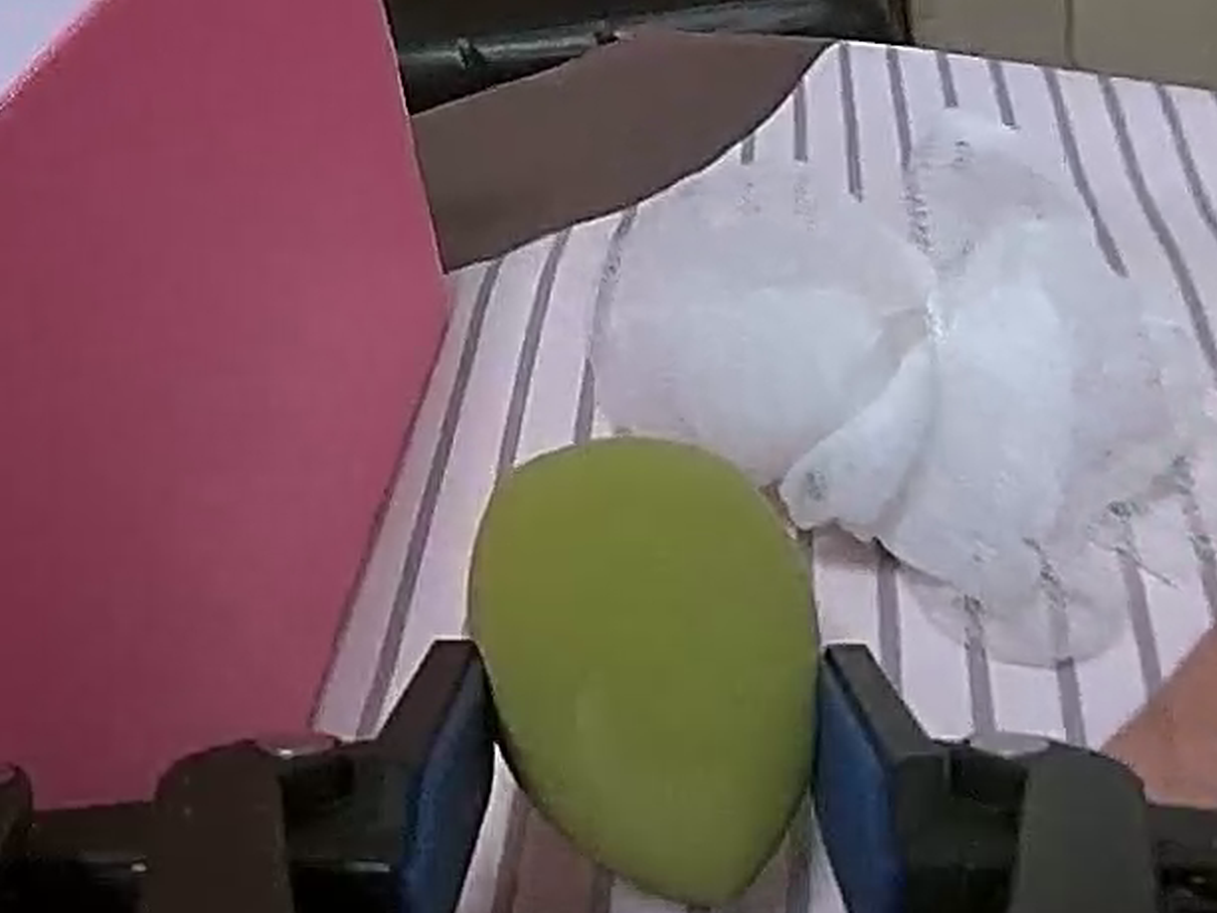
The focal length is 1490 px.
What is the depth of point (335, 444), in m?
0.23
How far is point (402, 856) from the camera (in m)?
0.11
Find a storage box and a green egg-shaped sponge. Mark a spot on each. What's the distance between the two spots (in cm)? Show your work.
Storage box: at (40, 114), depth ≈ 14.5 cm
Green egg-shaped sponge: at (637, 591), depth ≈ 15.2 cm
Gap in the image plane ≈ 7.9 cm
Depth gap = 15.2 − 14.5 = 0.7 cm
Distance = √(gap in the image plane² + depth gap²) = √(7.9² + 0.7²) = 7.9 cm
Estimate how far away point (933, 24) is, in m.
0.99
